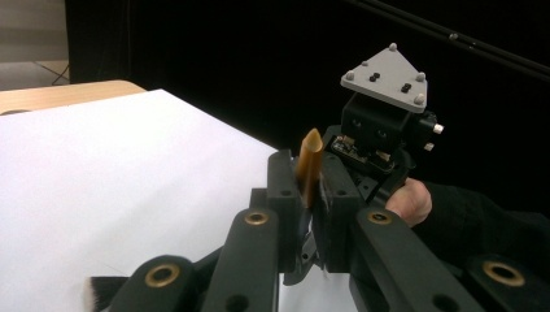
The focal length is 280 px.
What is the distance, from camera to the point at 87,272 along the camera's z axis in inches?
9.15

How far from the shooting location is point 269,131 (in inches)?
43.91

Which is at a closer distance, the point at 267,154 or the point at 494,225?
the point at 494,225

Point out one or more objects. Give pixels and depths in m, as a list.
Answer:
- slim dark-handled brush (107, 291): 0.211 m

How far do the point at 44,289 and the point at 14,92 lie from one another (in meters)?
0.389

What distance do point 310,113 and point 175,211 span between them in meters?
0.765

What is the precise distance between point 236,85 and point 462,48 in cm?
76.1

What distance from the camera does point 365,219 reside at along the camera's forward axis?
7.0cm

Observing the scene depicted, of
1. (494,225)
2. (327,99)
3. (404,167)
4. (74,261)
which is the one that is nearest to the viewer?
(404,167)

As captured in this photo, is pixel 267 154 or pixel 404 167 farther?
pixel 267 154

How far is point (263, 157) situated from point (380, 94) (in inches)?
13.76

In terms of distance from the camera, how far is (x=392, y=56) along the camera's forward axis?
202 millimetres

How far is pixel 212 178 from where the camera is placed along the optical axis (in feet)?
1.320

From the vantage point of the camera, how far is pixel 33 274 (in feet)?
0.710

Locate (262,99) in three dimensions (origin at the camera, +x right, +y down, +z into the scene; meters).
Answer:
(-0.049, -0.217, 1.081)

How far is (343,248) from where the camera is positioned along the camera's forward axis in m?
0.079

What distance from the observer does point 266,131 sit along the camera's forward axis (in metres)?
1.119

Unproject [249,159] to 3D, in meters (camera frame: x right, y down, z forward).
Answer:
(-0.044, 0.005, 0.484)
